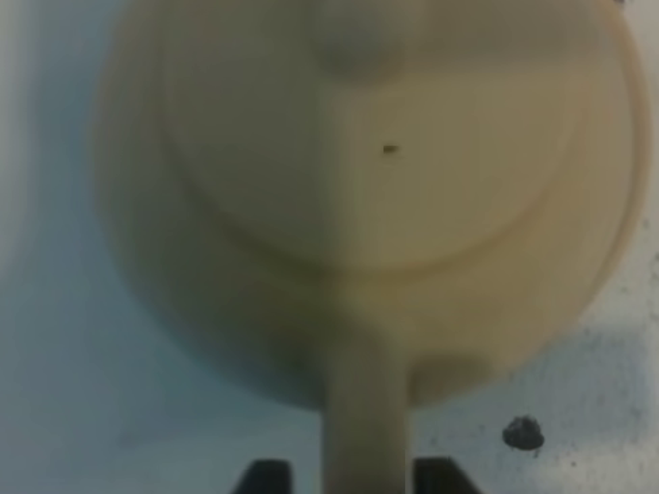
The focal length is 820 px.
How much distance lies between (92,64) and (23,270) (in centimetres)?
4.8

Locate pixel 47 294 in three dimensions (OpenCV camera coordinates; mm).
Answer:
(-61, 10, 177)

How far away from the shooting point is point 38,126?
0.180 m

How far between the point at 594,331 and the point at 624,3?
2.85 inches

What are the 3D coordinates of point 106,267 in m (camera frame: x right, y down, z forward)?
(-0.048, 0.005, 0.178)

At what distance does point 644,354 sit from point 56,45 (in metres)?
0.144

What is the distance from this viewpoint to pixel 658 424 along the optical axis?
176 mm

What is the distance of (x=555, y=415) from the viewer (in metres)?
0.176

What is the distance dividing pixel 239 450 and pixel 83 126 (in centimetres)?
7.8

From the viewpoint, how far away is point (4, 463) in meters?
0.174

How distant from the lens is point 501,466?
6.88 inches

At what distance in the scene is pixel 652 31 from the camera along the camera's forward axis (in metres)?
0.184

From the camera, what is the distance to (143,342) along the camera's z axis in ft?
0.579

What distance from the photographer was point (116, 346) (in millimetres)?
176

